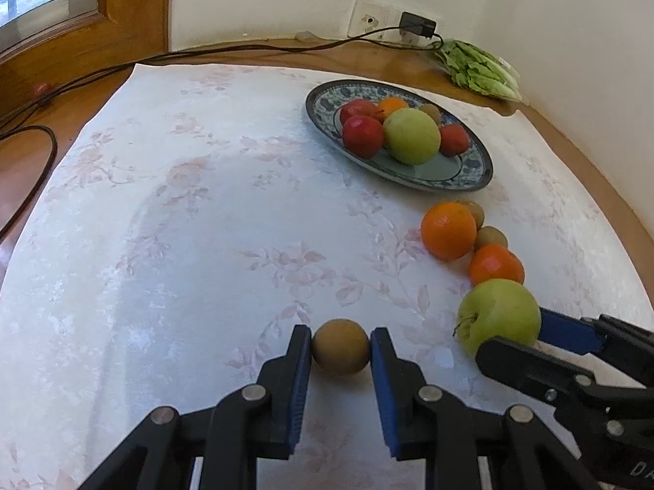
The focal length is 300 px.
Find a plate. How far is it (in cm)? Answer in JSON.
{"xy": [466, 173], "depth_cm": 24.4}
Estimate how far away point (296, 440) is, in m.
0.073
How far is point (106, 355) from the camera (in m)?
0.103
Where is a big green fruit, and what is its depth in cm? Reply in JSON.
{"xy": [499, 308], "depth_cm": 12.4}
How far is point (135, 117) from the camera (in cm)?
20.3
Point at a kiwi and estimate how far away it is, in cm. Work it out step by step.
Pixel: (340, 344)
Opposite edges: (340, 318), (340, 374)
Apparent span = 374 − 318 = 56 px
Physical span ≈ 2.2 cm
Depth = focal length × physical span / apparent span = 300 × 2.2 / 56 = 11.8 cm
